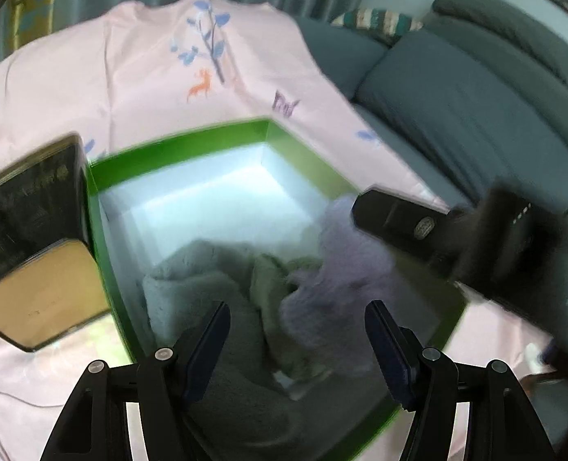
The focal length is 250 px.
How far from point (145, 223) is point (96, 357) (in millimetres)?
133

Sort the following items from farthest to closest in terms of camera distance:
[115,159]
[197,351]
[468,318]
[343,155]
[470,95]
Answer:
[470,95] > [343,155] > [468,318] > [115,159] > [197,351]

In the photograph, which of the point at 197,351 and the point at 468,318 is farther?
the point at 468,318

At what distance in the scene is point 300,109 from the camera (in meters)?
0.433

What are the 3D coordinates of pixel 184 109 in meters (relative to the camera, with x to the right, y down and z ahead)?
(-0.171, -0.206, 0.370)

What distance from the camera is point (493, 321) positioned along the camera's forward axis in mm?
235

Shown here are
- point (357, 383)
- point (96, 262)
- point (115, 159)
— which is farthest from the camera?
point (115, 159)

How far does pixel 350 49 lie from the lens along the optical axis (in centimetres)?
59.9

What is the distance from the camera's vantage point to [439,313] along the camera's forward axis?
0.171 meters

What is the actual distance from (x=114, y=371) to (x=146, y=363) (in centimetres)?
1.6

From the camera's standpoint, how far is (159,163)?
0.214 meters

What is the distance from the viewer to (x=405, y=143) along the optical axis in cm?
56.4

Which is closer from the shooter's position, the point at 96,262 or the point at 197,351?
the point at 197,351

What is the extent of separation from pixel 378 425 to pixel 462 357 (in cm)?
17.0

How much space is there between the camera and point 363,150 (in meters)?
0.424

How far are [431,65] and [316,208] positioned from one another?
607 mm

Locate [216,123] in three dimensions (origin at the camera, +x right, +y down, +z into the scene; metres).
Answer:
(-0.108, -0.170, 0.365)

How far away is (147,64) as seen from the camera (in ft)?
1.155

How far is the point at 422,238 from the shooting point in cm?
7.2

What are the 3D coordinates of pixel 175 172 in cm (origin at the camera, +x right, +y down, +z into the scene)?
(-11.0, -5.9, 23.4)

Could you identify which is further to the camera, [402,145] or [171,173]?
[402,145]

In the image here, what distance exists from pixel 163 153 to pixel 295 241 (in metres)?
0.155

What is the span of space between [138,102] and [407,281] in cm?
49.2
